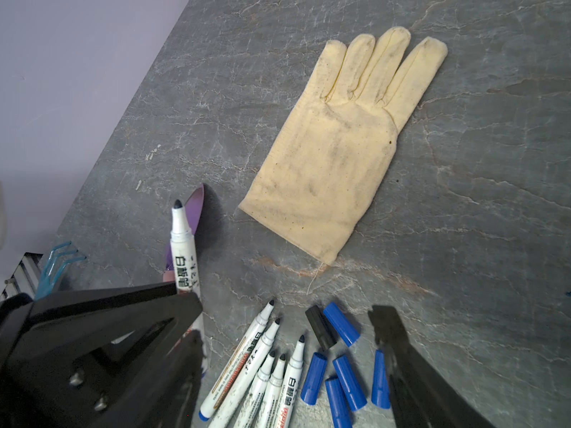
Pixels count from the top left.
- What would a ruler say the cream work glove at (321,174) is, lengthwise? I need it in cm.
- Based on the photo, the length of the cream work glove at (321,174) is estimated at 24.4 centimetres.
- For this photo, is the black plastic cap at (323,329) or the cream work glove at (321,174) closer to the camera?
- Measured from the camera, the closer of the black plastic cap at (323,329) and the cream work glove at (321,174) is the black plastic cap.
